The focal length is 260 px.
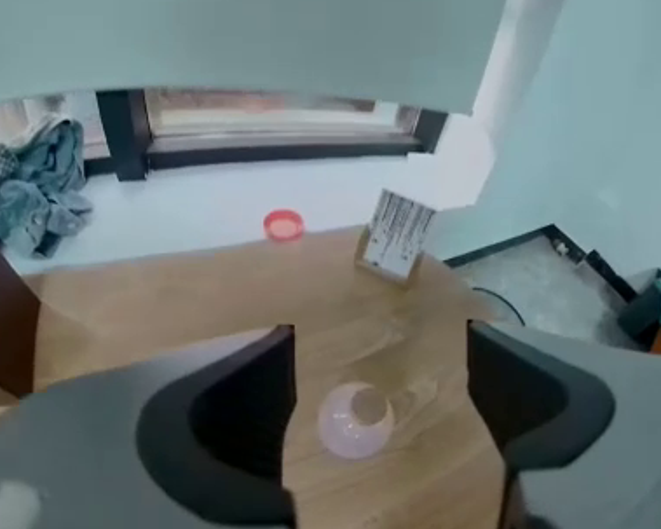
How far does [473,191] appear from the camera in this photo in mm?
707

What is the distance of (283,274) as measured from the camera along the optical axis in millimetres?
416

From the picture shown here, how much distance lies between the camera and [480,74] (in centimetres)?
49.5

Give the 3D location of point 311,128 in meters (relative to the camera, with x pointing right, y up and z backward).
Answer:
(-0.076, 0.438, -0.789)

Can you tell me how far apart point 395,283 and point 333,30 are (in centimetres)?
50.0

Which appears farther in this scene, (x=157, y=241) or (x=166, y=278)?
(x=157, y=241)

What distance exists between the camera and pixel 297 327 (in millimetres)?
365

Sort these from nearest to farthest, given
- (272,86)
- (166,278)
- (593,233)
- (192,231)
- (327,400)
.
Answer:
(327,400) < (166,278) < (272,86) < (192,231) < (593,233)

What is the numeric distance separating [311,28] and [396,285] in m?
0.507

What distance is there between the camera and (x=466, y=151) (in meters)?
0.686

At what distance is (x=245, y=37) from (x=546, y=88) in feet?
2.484

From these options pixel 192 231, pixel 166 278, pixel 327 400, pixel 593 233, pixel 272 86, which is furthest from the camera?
pixel 593 233

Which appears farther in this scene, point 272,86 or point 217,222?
point 217,222

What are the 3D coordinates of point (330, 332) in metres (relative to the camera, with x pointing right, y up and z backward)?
(-0.001, -0.092, -0.366)

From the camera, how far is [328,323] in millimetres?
373

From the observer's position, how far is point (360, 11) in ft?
1.193

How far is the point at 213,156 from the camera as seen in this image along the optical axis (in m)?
0.658

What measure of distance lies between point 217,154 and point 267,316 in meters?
0.509

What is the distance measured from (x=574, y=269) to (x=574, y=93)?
1.047m

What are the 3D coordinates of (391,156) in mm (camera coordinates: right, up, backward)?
(206, 370, -834)

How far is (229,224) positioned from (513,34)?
84.5cm

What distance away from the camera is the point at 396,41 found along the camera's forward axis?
42.0cm
